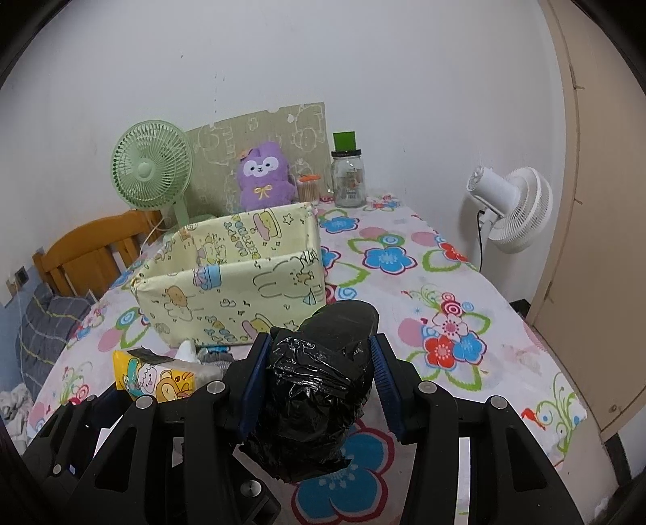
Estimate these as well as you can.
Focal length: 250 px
- the spot at (x=314, y=406) distance to camera: 8.5 cm
- which farther the spot at (x=481, y=369) vs the spot at (x=332, y=92): the spot at (x=332, y=92)
- the spot at (x=157, y=296) vs the spot at (x=384, y=446) nearer camera: the spot at (x=384, y=446)
- the spot at (x=286, y=263) range from camera: 19.8 cm
- direct distance the spot at (x=481, y=369)–the spot at (x=332, y=92): 70.2 cm
- the spot at (x=169, y=326) observed depth: 22.6 cm
